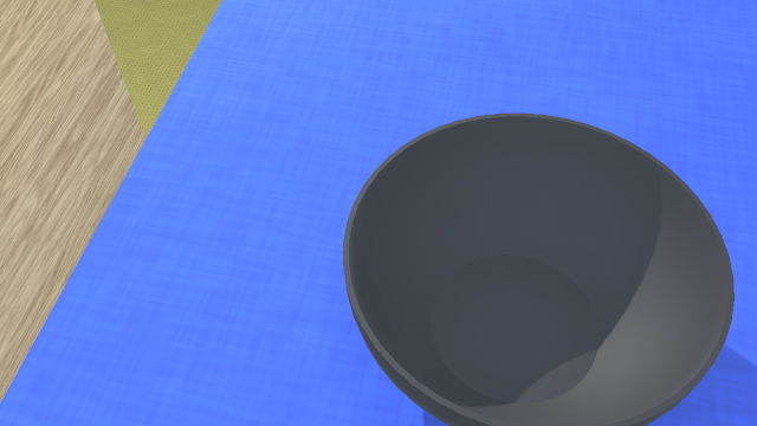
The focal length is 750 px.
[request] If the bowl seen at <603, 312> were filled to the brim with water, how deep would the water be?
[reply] Around 2.1 inches.
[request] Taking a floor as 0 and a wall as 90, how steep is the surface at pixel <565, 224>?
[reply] Around 44 deg.
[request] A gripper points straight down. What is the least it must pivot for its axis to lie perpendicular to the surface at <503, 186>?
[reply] Around 53 deg.
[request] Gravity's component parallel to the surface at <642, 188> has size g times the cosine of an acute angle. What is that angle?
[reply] Around 12 deg.
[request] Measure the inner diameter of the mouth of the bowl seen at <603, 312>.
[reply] Around 5.2 inches.
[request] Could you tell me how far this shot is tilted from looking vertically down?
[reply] Around 38 deg.
